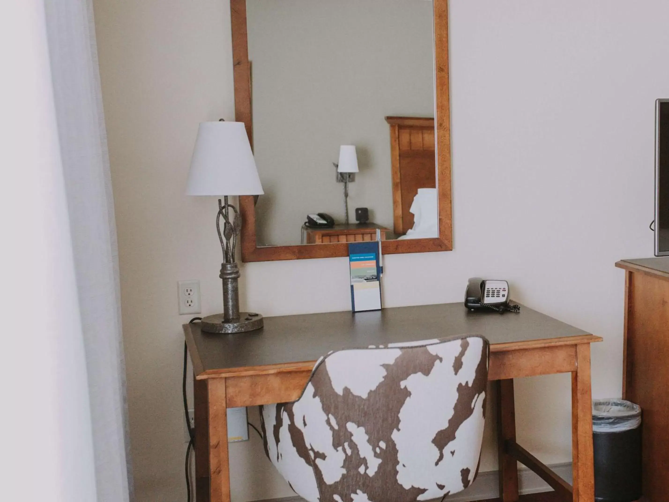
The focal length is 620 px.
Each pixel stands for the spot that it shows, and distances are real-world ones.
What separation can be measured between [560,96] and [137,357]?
171 cm

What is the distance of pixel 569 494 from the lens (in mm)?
1858

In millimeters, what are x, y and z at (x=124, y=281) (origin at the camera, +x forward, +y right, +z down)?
(1961, -660, 94)

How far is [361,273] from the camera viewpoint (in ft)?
6.82

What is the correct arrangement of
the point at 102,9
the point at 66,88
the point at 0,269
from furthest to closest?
the point at 102,9 > the point at 66,88 > the point at 0,269

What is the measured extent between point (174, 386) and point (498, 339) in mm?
1048

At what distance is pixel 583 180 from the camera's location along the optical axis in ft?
7.46

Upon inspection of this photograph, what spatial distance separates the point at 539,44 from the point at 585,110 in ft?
0.95

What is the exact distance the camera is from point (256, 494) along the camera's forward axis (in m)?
2.13

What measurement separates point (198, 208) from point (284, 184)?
0.93 feet

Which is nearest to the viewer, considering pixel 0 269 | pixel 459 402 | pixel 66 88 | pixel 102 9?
pixel 0 269

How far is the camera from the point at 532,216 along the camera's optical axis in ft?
7.37

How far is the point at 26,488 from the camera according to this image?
787 mm

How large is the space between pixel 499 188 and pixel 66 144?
4.97 feet

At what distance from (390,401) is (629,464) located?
1.28 meters

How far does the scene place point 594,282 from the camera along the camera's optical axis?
2.32 m

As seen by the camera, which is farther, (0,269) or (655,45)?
(655,45)

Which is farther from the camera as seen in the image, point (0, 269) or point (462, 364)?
point (462, 364)

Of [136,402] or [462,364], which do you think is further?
[136,402]

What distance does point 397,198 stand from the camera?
2.11 metres

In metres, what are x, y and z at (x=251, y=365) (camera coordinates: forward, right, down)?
(1.51, -0.20, 0.28)

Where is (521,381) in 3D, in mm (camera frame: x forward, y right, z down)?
(2301, 690, 480)

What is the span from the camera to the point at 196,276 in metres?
2.02
